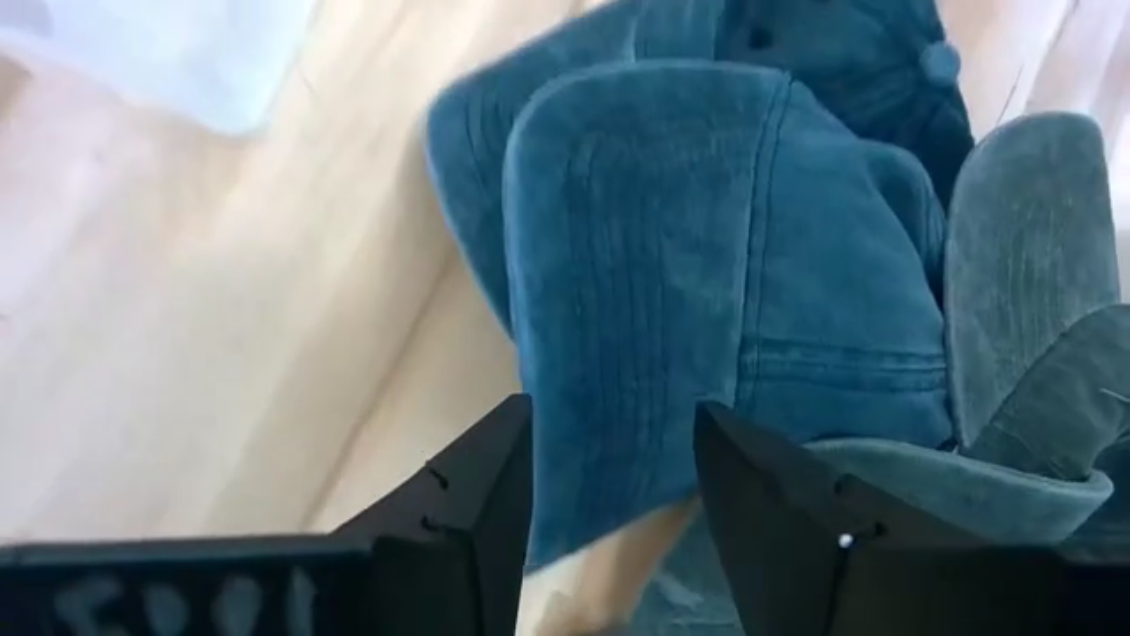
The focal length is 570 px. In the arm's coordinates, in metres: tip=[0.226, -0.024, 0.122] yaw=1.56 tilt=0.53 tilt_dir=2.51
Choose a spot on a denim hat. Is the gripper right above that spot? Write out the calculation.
Denim hat: at (866, 50)
Going straight down, the gripper lands at: (497, 395)
Gap right in the image: about 0.138 m
Gap up in the image: about 0.136 m
Image right, in the arm's axes = (cos(yaw), sin(yaw)) = (cos(1.56), sin(1.56)) = (0.011, 1.000)
Image up, in the arm's axes = (-sin(yaw), cos(yaw)) = (-1.000, 0.011)
Move = gap right * image right + gap up * image up = 0.138 * (0.011, 1.000) + 0.136 * (-1.000, 0.011) = (-0.134, 0.139) m
New position = tip + move = (0.226, -0.024) + (-0.134, 0.139) = (0.092, 0.115) m
Distance to move = sqrt((-0.134)^2 + 0.139^2) = 0.193 m
Lined up (within 0.02 m)? 0.193 >= 0.02, so no
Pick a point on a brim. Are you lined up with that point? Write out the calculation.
Brim: at (1030, 241)
Going straight down, the gripper lands at: (497, 395)
Gap right in the image: about 0.181 m
Gap up in the image: about 0.057 m
Image right, in the arm's axes = (cos(yaw), sin(yaw)) = (cos(1.56), sin(1.56)) = (0.011, 1.000)
Image up, in the arm's axes = (-sin(yaw), cos(yaw)) = (-1.000, 0.011)
Move = gap right * image right + gap up * image up = 0.181 * (0.011, 1.000) + 0.057 * (-1.000, 0.011) = (-0.055, 0.182) m
New position = tip + move = (0.226, -0.024) + (-0.055, 0.182) = (0.171, 0.158) m
Distance to move = sqrt((-0.055)^2 + 0.182^2) = 0.190 m
Lined up (within 0.02 m)? 0.190 >= 0.02, so no
